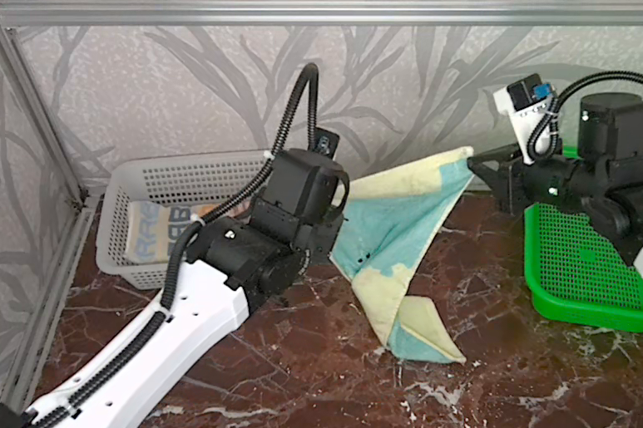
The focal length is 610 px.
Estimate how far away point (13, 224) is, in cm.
106.8
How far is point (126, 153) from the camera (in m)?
1.209
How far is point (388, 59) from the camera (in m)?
1.062
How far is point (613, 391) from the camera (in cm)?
96.4
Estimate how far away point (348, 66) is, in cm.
107.7
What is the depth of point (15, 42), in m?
1.000
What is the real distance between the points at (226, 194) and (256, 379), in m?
0.395
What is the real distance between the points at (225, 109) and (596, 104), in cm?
71.9
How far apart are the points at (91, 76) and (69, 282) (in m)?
0.370
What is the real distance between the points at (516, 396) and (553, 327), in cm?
15.1
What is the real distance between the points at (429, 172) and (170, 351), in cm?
43.0
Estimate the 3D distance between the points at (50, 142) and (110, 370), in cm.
82.7
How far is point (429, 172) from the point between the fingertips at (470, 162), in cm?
5.4
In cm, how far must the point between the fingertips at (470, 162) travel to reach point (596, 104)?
20.6
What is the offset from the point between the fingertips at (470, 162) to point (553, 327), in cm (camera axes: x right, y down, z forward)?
19.3, 24.5, 25.0
